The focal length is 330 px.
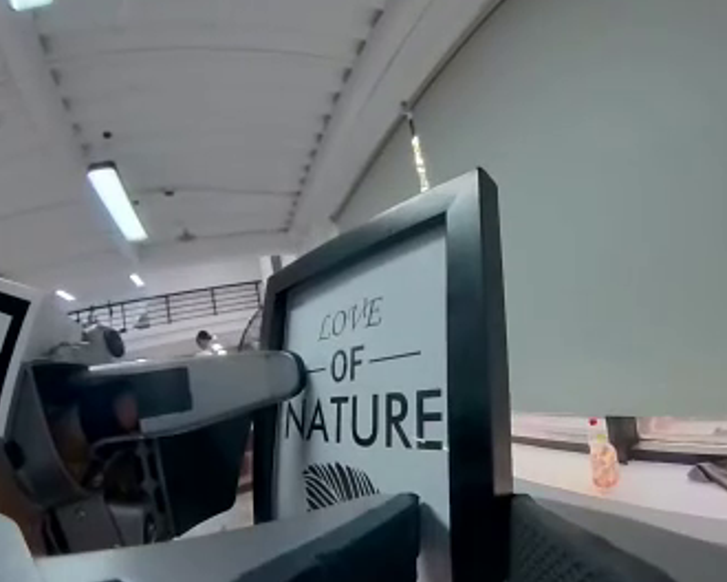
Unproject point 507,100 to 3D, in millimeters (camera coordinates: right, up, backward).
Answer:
(715, 1054, -1576)

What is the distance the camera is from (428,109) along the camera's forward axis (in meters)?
2.262

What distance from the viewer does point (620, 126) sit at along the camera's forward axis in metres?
1.026

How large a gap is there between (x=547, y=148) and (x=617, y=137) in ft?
1.220

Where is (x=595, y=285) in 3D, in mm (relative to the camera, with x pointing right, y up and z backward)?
(994, 45, -1215)

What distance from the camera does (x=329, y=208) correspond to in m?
4.197

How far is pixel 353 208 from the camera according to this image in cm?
377.2

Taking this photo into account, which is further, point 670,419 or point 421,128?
point 421,128

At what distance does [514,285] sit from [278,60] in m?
2.372

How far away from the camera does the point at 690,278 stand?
0.826m

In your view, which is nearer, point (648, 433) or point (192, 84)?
point (648, 433)

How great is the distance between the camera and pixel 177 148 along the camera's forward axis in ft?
10.042

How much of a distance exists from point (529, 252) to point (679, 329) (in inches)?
32.66

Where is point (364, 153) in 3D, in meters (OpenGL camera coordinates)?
(-0.025, 1.298, -3.133)

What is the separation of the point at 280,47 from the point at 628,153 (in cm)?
239.4

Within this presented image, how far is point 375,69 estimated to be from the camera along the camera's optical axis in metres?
2.304

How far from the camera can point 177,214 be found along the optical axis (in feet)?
13.495

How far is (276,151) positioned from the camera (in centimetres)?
347.4

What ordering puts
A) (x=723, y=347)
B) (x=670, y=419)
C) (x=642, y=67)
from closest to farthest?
(x=723, y=347), (x=642, y=67), (x=670, y=419)

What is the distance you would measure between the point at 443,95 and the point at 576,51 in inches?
40.51

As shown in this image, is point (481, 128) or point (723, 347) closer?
point (723, 347)

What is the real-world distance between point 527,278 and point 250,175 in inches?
129.18

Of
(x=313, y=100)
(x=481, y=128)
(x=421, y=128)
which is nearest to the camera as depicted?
(x=481, y=128)
